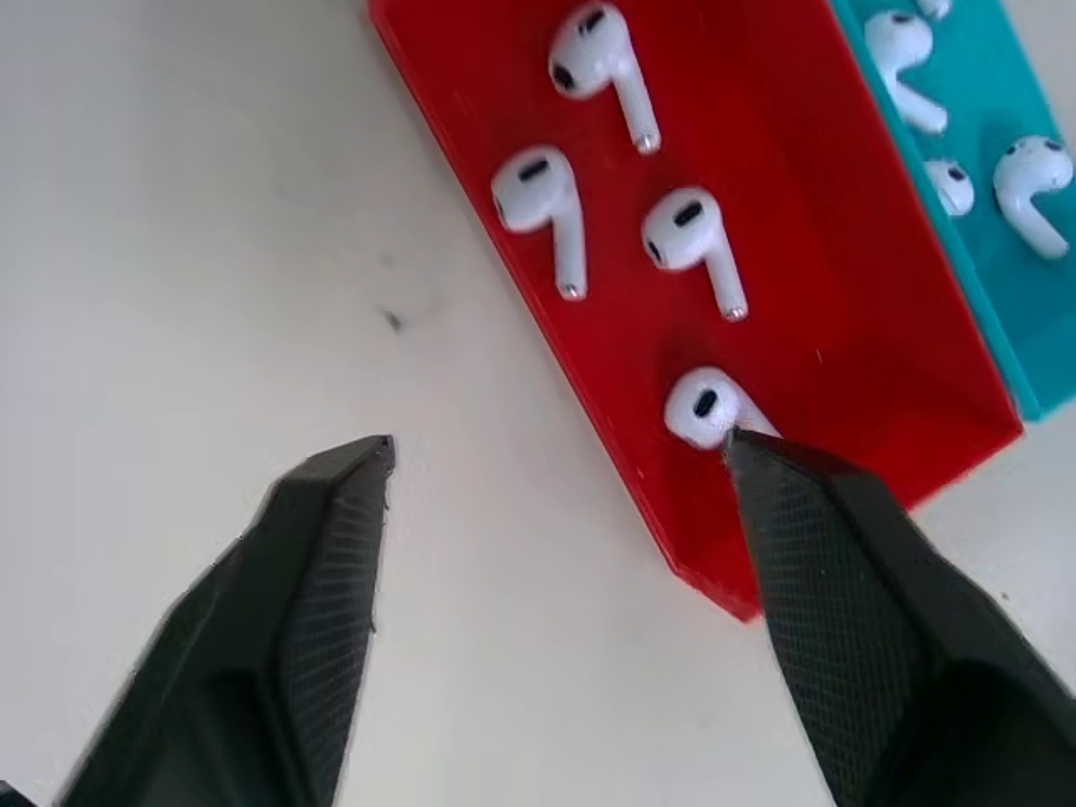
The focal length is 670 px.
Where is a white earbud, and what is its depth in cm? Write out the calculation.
Pixel: (592, 54)
Endpoints: (567, 95), (641, 72)
Size in pixels = √((641 − 567)² + (95 − 72)²) = 77 px
Real size ≈ 2.1 cm
Depth = focal length × real size / size in pixels = 670 × 2.1 / 77 = 18.3 cm
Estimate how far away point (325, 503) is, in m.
0.075
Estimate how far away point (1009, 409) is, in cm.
17.1
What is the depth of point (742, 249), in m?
0.194
